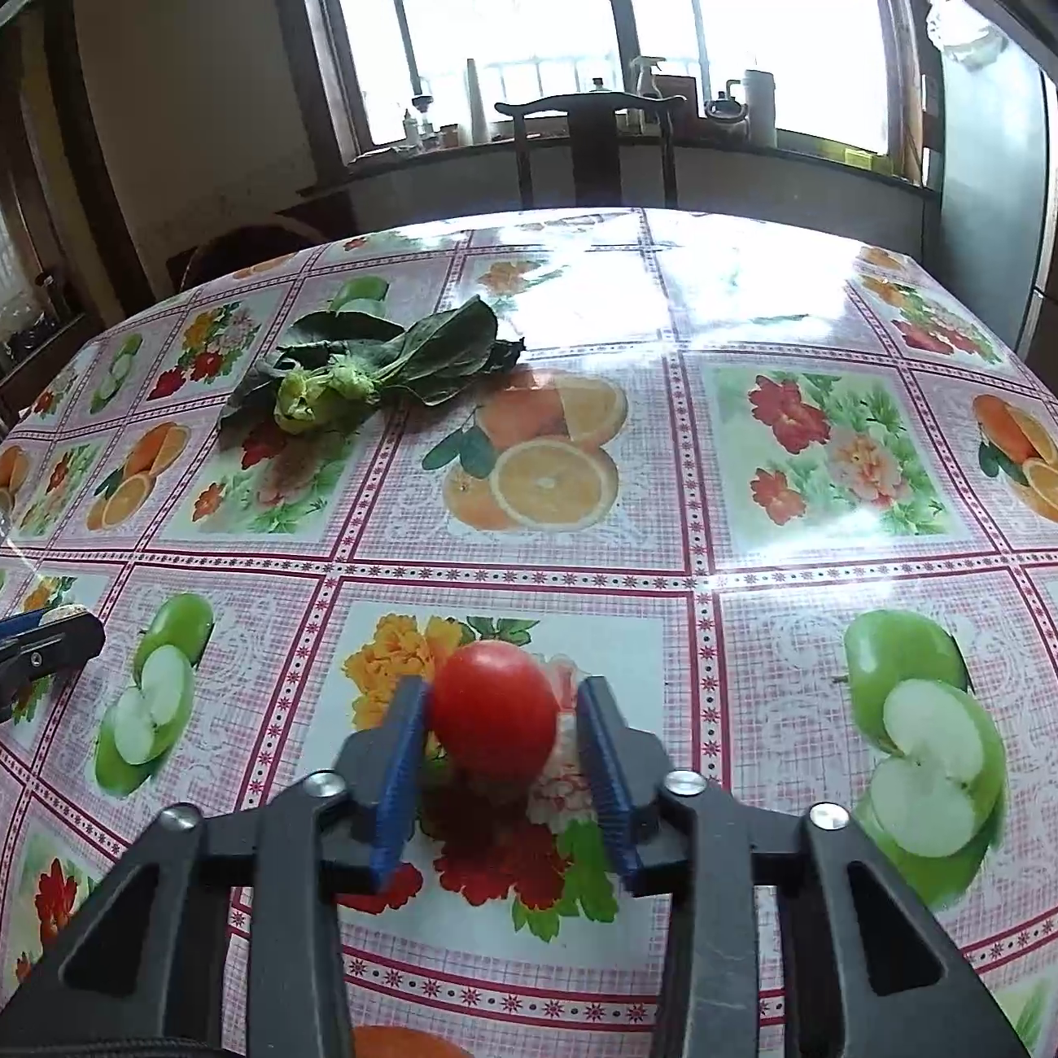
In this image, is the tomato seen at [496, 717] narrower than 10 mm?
No
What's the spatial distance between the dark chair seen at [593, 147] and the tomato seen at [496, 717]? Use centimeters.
Around 132.3 cm, point to point.
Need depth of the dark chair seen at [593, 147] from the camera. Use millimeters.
It's 895 mm away.
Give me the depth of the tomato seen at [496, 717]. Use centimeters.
The camera is 10.5 cm from the tomato seen at [496, 717].
